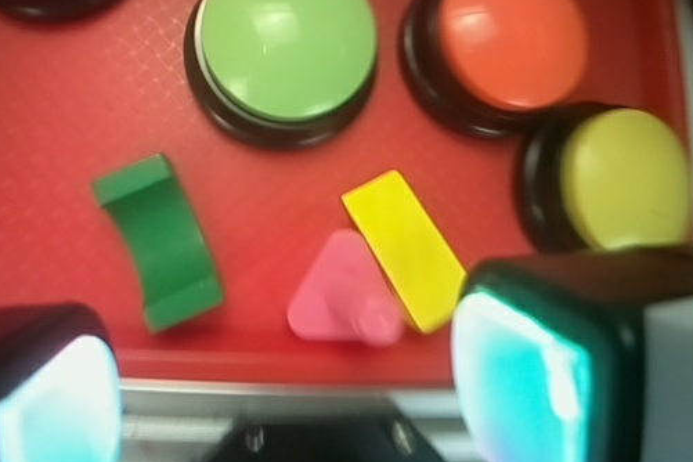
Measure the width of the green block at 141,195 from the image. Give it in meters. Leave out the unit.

0.028

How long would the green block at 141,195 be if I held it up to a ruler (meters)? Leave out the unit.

0.059

